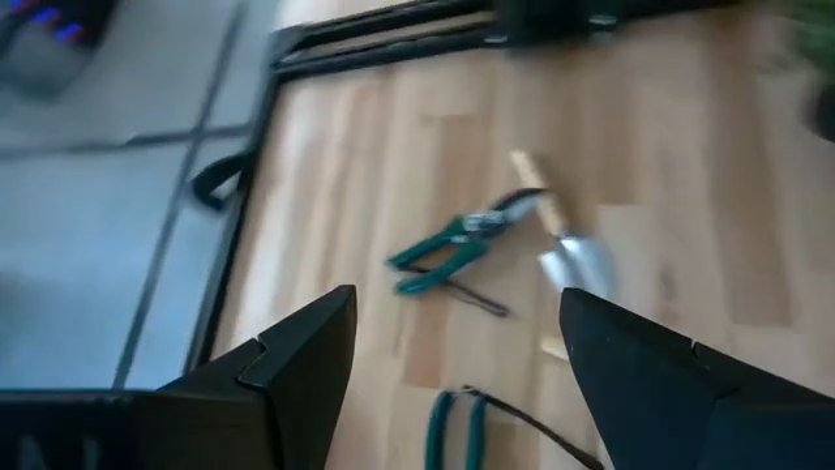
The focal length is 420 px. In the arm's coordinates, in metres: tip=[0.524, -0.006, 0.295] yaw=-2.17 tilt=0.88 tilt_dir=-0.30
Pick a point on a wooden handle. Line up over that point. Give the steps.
Wooden handle: pixel (551, 212)
Spot straight below the gripper: (551, 411)
Offset right in the picture ≈ 0.024 m
Offset up in the picture ≈ 0.165 m
Picture right, in the arm's axes = (cos(yaw), sin(yaw)) = (cos(-2.17), sin(-2.17)) = (-0.564, -0.826)
Picture up, in the arm's axes = (-sin(yaw), cos(yaw)) = (0.826, -0.564)
Move = offset right * picture right + offset up * picture up = 0.024 * (-0.564, -0.826) + 0.165 * (0.826, -0.564) = (0.123, -0.113) m
New position = tip + move = (0.524, -0.006) + (0.123, -0.113) = (0.647, -0.119) m
Length of the move = sqrt(0.123^2 + (-0.113)^2) = 0.167 m
Already lined up (within 0.02 m)? 0.167 >= 0.02, so no
